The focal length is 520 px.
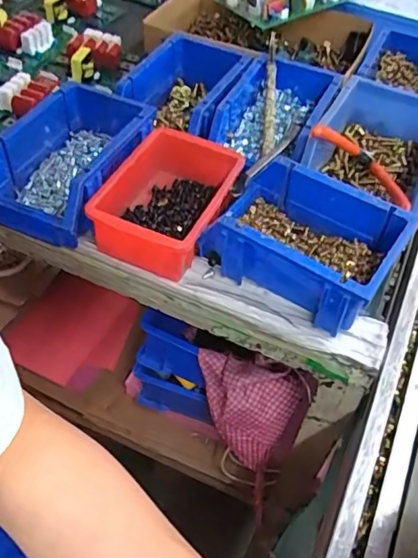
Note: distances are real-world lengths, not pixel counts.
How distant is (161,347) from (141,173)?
0.214 metres

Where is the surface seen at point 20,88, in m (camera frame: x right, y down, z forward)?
(-0.215, -0.217, 0.611)

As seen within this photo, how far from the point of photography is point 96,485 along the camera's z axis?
12.15 inches

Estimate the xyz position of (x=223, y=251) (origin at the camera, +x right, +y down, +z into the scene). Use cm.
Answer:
(1.4, -2.5, 47.8)

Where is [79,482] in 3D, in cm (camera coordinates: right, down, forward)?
(-7.8, 12.2, 30.7)

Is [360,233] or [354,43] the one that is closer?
[360,233]

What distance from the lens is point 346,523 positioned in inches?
14.39

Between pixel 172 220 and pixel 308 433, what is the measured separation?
0.836 feet

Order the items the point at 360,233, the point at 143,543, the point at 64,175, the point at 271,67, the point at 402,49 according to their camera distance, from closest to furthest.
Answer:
the point at 143,543 → the point at 360,233 → the point at 64,175 → the point at 271,67 → the point at 402,49

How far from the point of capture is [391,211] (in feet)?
1.411

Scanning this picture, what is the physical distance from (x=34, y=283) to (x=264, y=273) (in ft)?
1.959

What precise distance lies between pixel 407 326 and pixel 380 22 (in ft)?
1.401

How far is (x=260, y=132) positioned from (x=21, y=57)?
0.357 metres

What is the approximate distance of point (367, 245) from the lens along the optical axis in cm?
46.5

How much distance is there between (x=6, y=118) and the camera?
1.997 feet

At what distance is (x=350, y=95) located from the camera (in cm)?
58.9

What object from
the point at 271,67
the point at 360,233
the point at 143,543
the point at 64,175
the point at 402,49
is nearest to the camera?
the point at 143,543

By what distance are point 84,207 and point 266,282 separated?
0.172 m

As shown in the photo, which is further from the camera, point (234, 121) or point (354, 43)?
point (354, 43)

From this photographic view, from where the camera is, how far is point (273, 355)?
46.2 centimetres

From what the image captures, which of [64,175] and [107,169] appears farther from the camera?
[64,175]

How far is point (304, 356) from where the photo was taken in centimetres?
44.6

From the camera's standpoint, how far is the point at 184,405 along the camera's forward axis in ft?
2.385
